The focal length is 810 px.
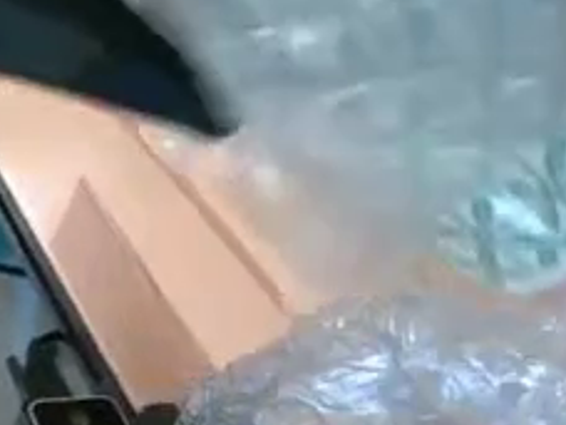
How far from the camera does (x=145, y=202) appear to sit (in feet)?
1.186

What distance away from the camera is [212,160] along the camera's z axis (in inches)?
13.18

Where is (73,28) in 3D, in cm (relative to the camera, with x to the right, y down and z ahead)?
(-3.8, -3.3, 14.4)

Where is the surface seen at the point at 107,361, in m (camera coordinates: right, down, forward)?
(-0.081, 0.069, 0.365)

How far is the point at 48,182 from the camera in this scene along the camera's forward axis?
424 mm

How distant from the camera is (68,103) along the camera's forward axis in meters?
0.420

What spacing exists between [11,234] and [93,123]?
3.71 inches

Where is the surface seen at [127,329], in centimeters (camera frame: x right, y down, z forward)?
(-7.0, 5.2, 35.8)

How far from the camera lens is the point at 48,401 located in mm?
323

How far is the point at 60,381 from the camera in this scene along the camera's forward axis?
1.159 ft

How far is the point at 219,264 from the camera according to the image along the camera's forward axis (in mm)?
322

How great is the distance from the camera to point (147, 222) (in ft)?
1.175

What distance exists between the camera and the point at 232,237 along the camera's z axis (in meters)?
0.320
